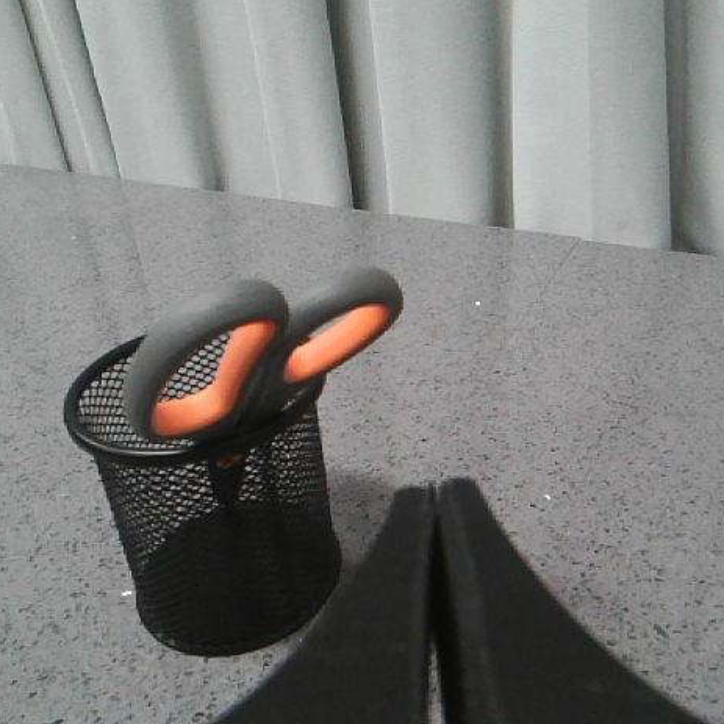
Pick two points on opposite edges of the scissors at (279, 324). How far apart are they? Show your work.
Physical size ≈ 8.0 cm
Endpoints: (132, 423), (366, 267)
Size in pixels = √((366 - 132)² + (423 - 267)²) = 281 px
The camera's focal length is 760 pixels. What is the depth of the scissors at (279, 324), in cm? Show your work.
Depth = focal length · physical size / size in pixels = 760 · 8.0 / 281 = 21.6 cm
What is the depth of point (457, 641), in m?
0.08
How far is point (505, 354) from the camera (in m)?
0.47
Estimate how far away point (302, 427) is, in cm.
26.6
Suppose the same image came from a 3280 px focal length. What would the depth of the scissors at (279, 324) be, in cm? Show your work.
Depth = focal length · physical size / size in pixels = 3280 · 8.0 / 281 = 93.4 cm
